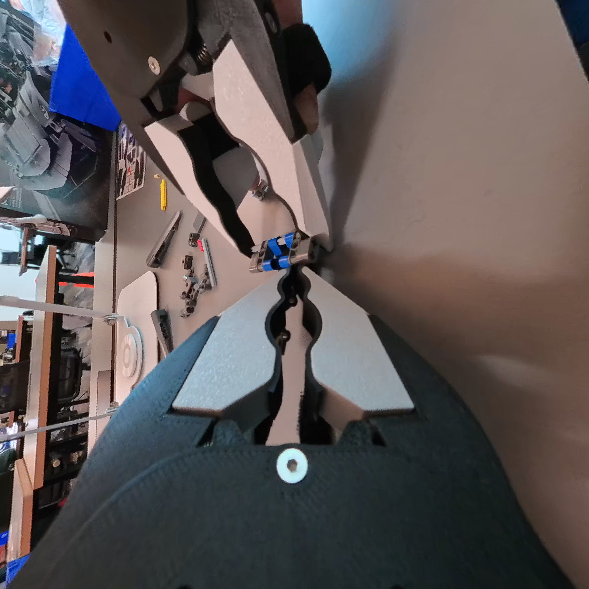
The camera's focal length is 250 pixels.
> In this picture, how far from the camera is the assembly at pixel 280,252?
~16.1 cm
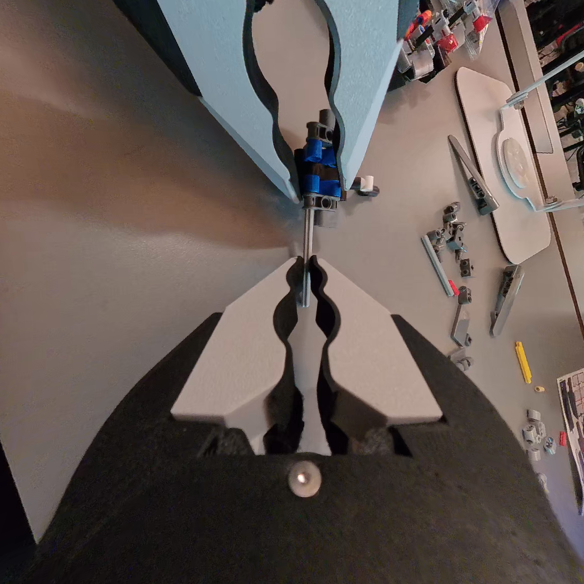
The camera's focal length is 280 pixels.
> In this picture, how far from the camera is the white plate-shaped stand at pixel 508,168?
~30.6 cm
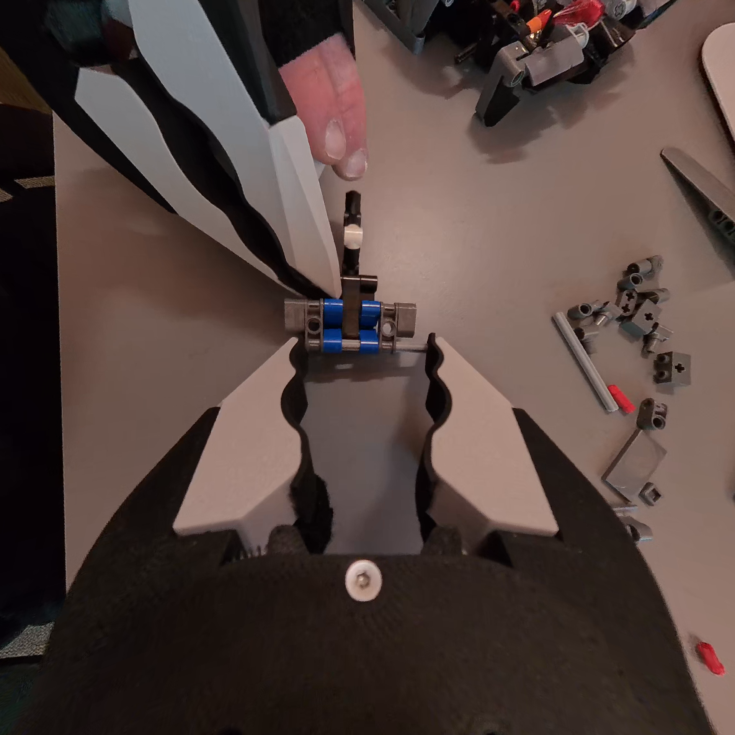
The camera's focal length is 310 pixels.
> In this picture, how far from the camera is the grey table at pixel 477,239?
~17.0 cm
